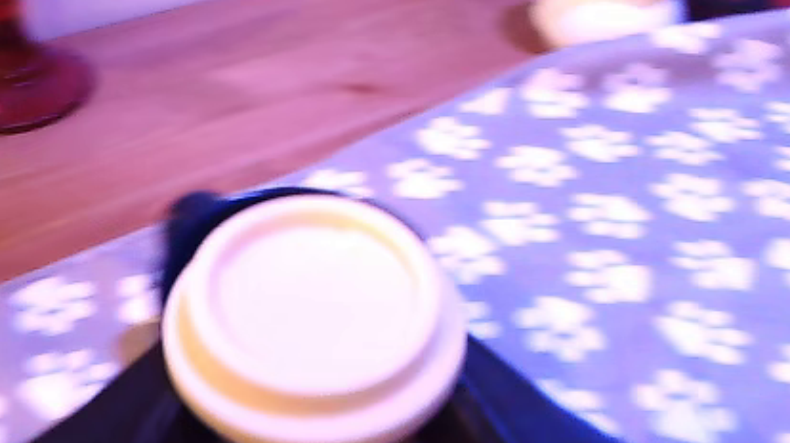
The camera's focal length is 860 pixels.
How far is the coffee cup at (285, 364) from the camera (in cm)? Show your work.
Real size: about 3.3 cm
Endpoints: (165, 312), (422, 424)
Size in pixels = sqrt((422 - 165)^2 + (424 - 312)^2) = 280 px
Distance = focal length * real size / size in pixels = 860 * 3.3 / 280 = 10.1 cm
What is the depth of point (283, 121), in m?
0.482
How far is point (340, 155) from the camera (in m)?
0.451
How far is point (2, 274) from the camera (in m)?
0.386
